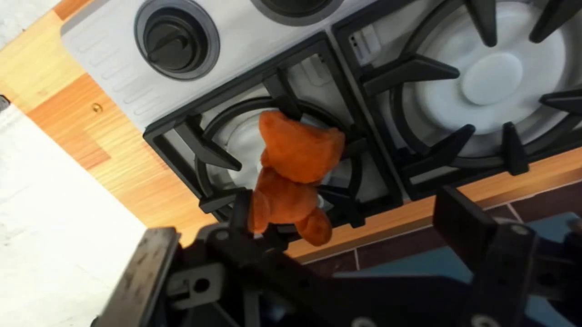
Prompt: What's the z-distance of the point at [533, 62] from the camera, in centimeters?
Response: It's about 17.9 cm away.

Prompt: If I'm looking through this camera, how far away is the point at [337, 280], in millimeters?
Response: The point at [337, 280] sits about 90 mm away.

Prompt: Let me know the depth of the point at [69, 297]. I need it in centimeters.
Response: Maybe 145.1 cm.

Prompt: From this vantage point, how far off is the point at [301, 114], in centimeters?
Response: It's roughly 19.6 cm from the lens.

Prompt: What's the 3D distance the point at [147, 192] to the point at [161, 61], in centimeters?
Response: Straight line: 13.3 cm.

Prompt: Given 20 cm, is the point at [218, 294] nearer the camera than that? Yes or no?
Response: Yes

